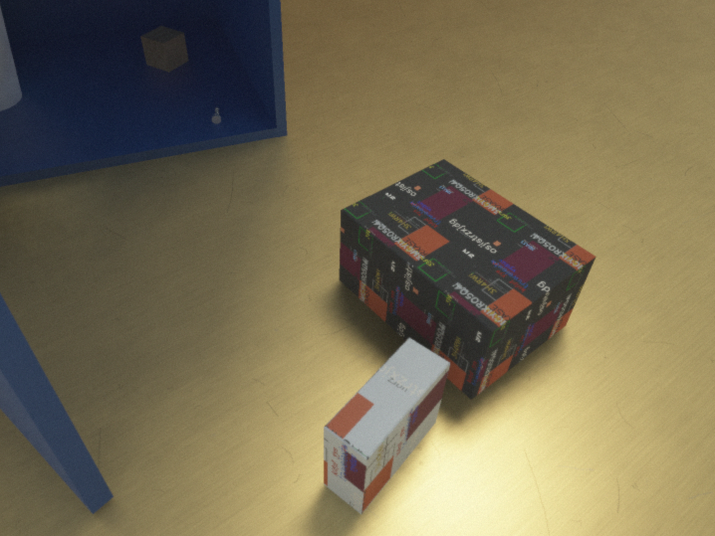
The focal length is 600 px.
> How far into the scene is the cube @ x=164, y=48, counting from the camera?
Approx. 693 millimeters
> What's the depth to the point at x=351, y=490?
Approx. 348 millimeters
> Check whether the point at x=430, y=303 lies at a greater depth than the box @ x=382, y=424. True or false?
True
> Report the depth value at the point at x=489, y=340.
Approx. 372 millimeters
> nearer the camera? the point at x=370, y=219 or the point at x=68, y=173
The point at x=370, y=219
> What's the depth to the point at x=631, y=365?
Approx. 446 millimeters
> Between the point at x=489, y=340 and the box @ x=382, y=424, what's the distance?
Approx. 91 millimeters
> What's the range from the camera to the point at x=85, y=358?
Approx. 431 millimeters
